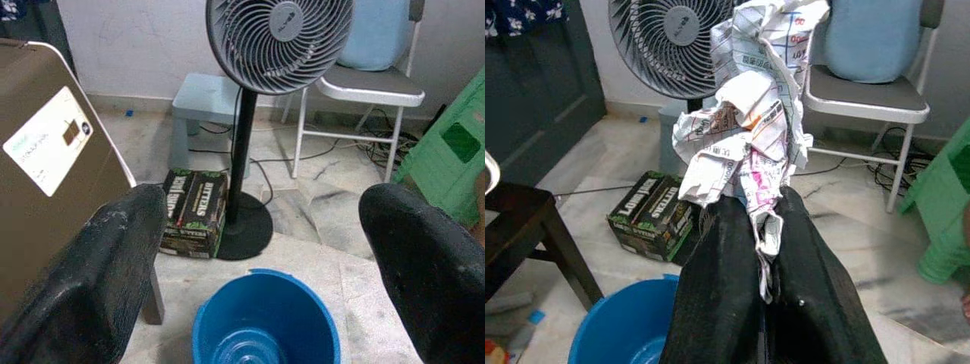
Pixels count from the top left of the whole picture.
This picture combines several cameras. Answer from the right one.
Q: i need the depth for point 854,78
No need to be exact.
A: 102 cm, roughly.
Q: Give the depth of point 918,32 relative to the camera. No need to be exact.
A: It's about 97 cm away.
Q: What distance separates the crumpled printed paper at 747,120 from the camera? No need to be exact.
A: 9 cm from the camera.
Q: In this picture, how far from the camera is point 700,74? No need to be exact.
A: Approximately 56 cm.
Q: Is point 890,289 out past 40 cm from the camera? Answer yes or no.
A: Yes
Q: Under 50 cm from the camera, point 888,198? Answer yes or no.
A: No
